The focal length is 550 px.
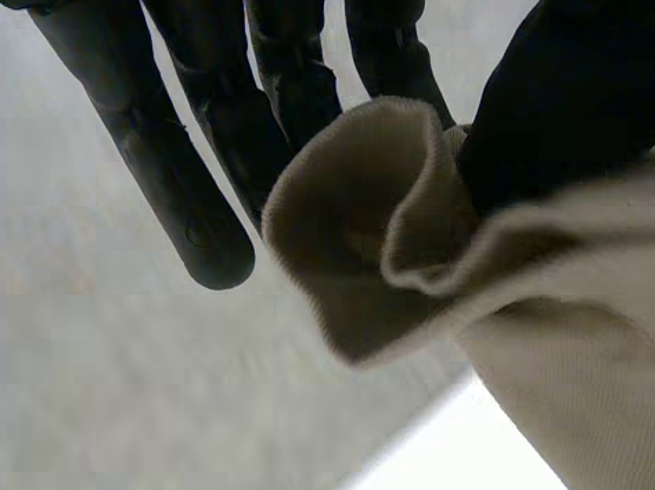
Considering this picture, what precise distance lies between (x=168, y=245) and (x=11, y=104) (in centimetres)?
22.3

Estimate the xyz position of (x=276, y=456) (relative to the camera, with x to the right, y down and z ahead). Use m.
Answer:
(-0.061, 0.254, 0.643)

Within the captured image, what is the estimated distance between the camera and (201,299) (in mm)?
643

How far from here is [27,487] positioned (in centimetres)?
58.5

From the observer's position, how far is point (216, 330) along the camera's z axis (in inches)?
25.31

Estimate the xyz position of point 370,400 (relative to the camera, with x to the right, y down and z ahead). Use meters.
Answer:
(0.054, 0.197, 0.673)

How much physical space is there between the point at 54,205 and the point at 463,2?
22.92 inches

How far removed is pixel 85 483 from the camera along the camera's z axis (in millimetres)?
597

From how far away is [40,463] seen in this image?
1.935 feet

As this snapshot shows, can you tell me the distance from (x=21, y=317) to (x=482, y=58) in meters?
0.656

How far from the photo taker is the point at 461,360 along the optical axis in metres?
0.706

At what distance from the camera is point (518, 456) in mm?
523

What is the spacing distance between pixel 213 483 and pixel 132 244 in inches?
11.52

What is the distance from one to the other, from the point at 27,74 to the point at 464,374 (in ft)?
2.065

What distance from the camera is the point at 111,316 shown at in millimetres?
620

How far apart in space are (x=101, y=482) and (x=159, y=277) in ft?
0.773

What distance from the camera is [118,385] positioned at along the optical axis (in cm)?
61.4

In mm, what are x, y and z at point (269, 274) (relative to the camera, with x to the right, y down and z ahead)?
(-69, 37, 662)
